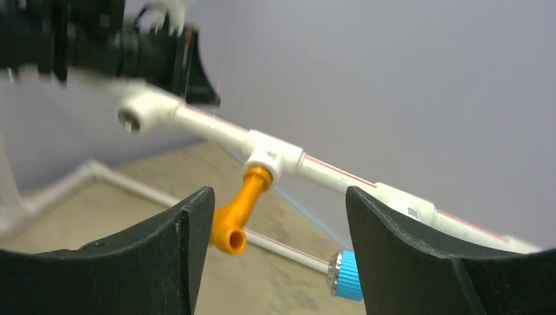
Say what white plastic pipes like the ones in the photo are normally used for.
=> Carrying water or other fluids
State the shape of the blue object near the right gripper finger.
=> Cylindrical
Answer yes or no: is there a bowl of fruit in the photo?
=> No
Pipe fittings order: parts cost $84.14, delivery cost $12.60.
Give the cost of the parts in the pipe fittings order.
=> $84.14
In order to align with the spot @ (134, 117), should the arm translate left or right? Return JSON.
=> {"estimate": "left"}
